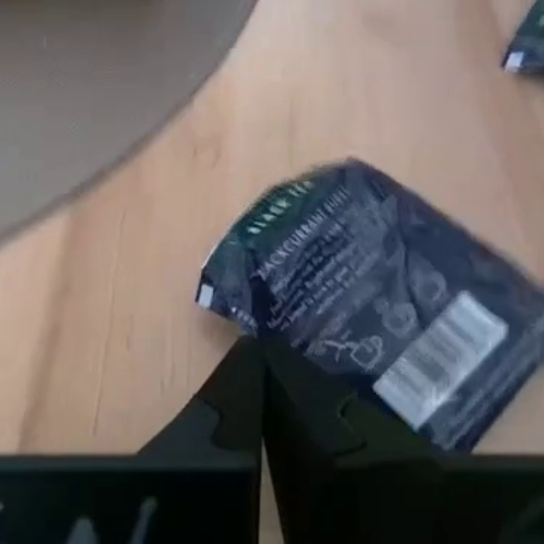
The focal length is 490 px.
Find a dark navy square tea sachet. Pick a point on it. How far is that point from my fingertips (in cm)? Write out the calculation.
Where the fingertips would meet: at (262, 362), depth ≈ 11.0 cm
Dark navy square tea sachet: at (345, 272), depth ≈ 11.1 cm
Forward = object depth - fingertip depth = 11.1 - 11.0 = 0.1 cm
Right of the fingertips ≈ 1.9 cm
Down from the fingertips ≈ -2.0 cm
Distance = sqrt(forward^2 + right^2 + down^2) = sqrt(0.1^2 + 1.9^2 + (-2.0)^2) = 2.8 cm
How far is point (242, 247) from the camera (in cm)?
11.2
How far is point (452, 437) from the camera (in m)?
0.097
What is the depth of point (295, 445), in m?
0.074
